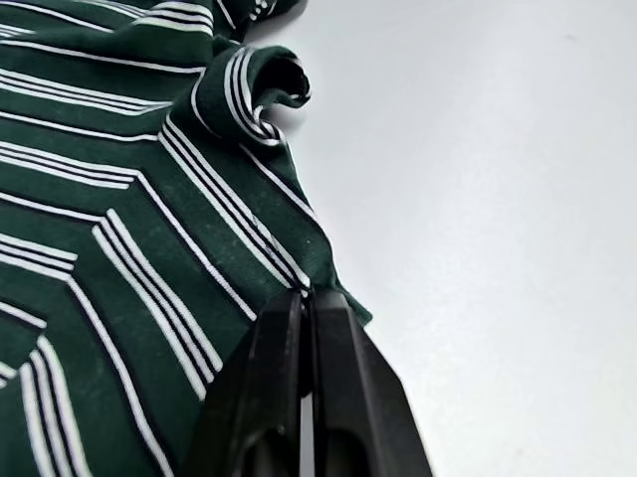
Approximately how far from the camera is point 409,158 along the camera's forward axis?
0.441 feet

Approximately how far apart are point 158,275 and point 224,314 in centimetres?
3.1

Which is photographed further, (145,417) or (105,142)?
(105,142)

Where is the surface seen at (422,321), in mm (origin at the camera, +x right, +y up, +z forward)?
(37, -24, 107)

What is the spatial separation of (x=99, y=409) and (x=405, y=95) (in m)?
0.181

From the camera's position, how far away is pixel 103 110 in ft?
0.500

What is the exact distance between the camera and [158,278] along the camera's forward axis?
11.1 cm

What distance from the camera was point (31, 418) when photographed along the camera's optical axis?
0.327 ft

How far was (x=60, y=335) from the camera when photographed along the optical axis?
0.365 feet

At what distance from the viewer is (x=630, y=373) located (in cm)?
9.8

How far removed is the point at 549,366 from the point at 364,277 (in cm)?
6.7

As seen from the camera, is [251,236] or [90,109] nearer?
[251,236]

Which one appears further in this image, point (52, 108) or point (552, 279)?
point (52, 108)

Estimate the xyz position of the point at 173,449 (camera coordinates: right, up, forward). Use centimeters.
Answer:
(-4.4, -5.9, 9.1)

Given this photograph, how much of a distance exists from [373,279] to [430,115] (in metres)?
0.088

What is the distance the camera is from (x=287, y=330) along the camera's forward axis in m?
0.069

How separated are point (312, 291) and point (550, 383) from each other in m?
0.084

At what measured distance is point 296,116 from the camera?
0.488 feet

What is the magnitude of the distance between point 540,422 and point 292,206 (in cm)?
10.9

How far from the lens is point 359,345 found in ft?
0.215

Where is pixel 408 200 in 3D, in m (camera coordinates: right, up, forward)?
(0.038, 0.023, 0.126)
